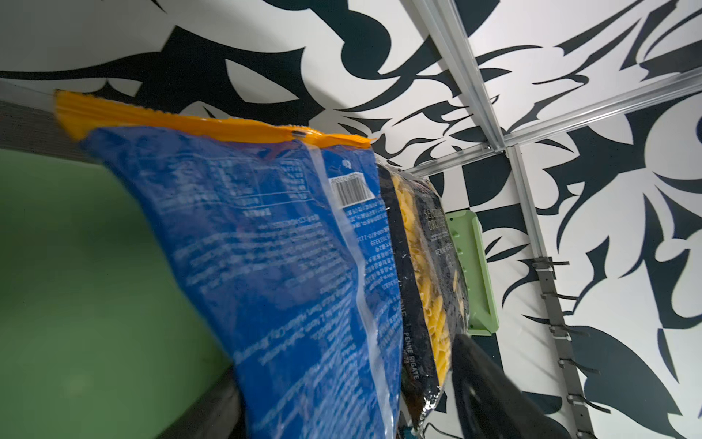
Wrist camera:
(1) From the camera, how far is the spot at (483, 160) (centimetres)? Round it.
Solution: Looks like 75 cm.
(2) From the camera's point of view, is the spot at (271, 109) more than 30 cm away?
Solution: yes
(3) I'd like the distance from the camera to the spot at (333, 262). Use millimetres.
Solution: 142 mm, roughly.
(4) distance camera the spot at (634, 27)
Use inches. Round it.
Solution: Looks like 14 in.
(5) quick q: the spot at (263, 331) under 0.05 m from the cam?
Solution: no
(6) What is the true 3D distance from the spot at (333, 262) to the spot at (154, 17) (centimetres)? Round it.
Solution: Just about 30 cm.
